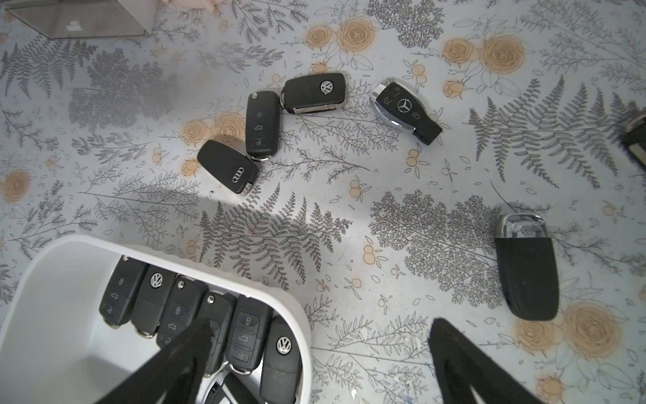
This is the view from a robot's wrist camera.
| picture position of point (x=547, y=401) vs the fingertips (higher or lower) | Lower. |
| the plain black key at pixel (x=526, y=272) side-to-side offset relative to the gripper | Right 6.4 in. |
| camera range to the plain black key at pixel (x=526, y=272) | 7.1 in. |
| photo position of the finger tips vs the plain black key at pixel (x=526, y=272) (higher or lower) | Lower. |
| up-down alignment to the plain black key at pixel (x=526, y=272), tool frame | Down 1.6 in. |
